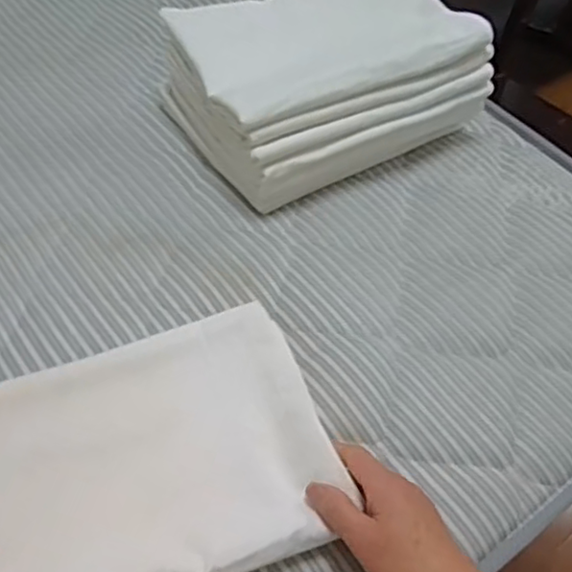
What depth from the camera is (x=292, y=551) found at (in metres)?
0.419

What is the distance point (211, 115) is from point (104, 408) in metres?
0.320

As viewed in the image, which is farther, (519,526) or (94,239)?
(94,239)

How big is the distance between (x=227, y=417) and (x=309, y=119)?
28.7 cm

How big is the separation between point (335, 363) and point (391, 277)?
119mm

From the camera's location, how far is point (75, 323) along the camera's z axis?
0.551 m

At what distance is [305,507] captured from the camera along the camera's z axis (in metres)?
0.431

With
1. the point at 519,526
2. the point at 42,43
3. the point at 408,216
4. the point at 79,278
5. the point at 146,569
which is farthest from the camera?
the point at 42,43

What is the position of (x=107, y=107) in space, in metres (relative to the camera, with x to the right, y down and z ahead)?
(-0.204, -0.202, 0.760)

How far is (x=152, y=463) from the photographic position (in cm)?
45.8

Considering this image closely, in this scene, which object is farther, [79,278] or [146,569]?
[79,278]

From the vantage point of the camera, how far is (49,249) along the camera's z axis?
1.996ft

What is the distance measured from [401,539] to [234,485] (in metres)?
0.127

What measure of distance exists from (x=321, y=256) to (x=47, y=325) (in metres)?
0.256

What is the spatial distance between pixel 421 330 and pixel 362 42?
0.302 metres

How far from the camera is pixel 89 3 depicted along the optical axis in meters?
0.958

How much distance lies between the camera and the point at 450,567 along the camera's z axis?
0.367 m

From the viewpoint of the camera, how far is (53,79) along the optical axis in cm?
80.4

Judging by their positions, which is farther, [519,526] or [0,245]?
[0,245]

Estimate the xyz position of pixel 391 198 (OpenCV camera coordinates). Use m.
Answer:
(0.111, -0.092, 0.687)

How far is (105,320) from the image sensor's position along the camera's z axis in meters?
0.554

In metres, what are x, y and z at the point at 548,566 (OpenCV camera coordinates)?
(0.500, 0.534, 1.170)

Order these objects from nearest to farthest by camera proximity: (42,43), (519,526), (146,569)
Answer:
(146,569) < (519,526) < (42,43)
